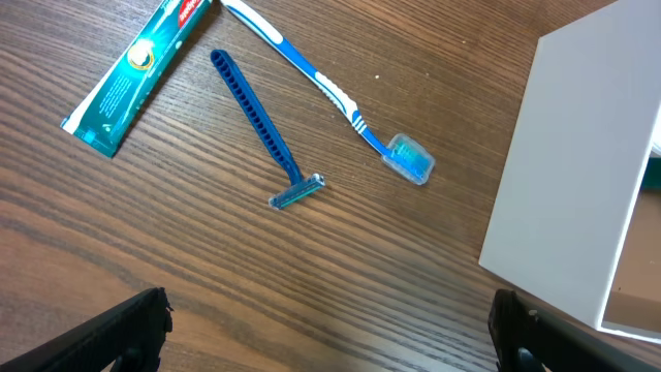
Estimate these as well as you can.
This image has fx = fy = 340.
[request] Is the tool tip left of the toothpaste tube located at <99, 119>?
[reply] no
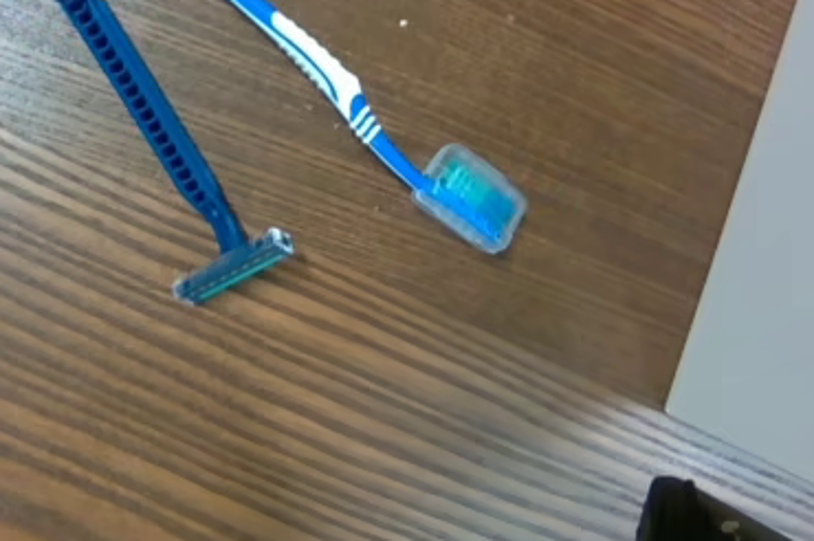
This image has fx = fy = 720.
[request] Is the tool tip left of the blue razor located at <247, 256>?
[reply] no
